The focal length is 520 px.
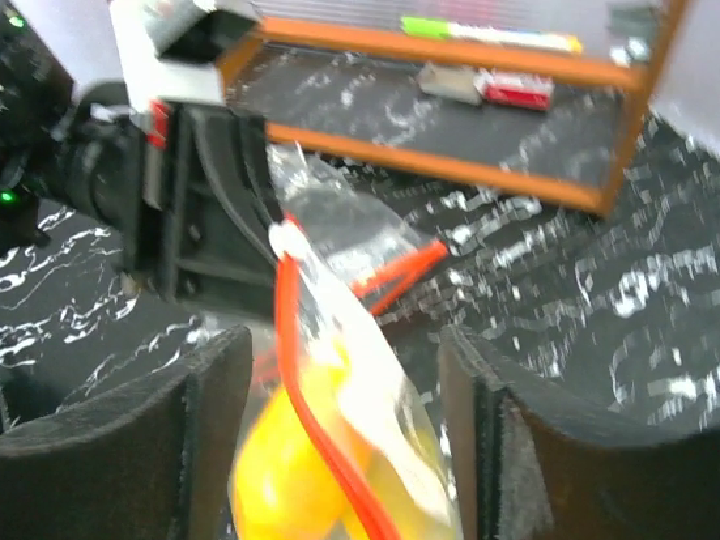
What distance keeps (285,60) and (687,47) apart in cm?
46.3

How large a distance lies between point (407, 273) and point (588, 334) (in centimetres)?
16.1

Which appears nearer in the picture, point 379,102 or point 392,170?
point 392,170

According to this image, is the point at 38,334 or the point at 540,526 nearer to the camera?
the point at 540,526

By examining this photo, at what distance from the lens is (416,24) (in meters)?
0.417

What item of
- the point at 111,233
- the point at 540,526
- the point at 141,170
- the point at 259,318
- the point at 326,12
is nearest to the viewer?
the point at 540,526

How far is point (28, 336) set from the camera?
522mm

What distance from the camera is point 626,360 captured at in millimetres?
408

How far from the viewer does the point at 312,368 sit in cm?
23.3

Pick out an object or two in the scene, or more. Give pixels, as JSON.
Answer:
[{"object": "red zip", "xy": [335, 449]}]

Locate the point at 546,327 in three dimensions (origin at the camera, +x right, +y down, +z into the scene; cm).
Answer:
(16.0, 4.9, 43.4)

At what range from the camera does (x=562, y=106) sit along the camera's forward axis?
0.560 metres

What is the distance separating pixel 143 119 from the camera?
0.777 feet

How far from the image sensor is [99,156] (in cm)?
26.7

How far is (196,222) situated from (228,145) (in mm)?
42

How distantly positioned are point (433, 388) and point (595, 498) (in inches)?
14.64

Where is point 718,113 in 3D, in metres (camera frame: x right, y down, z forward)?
(0.347, -0.152, 0.486)

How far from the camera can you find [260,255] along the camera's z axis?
0.846 feet
